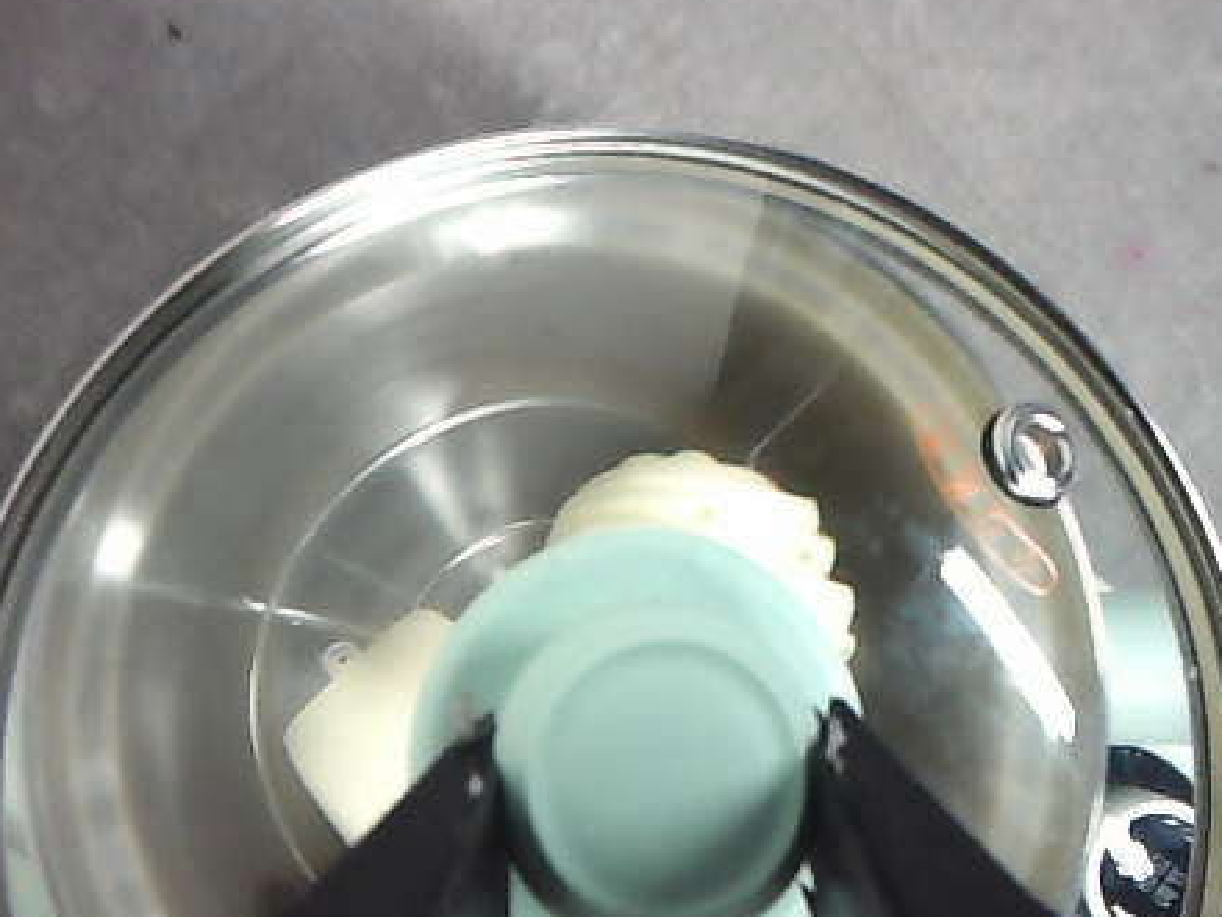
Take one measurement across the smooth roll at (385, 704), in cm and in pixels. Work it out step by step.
Actual span: about 3.3 cm
Edges: (316, 801), (447, 618)
Span in pixels = sqrt((447 - 316)^2 + (801 - 618)^2) = 225 px
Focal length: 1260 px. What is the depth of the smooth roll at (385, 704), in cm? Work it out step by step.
Depth = focal length * actual span / span in pixels = 1260 * 3.3 / 225 = 18.5 cm
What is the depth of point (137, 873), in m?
0.161
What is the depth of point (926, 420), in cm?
17.3
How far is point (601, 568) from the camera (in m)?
0.123
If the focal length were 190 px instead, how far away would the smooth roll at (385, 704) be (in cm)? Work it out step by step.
Depth = focal length * actual span / span in pixels = 190 * 3.3 / 225 = 2.8 cm
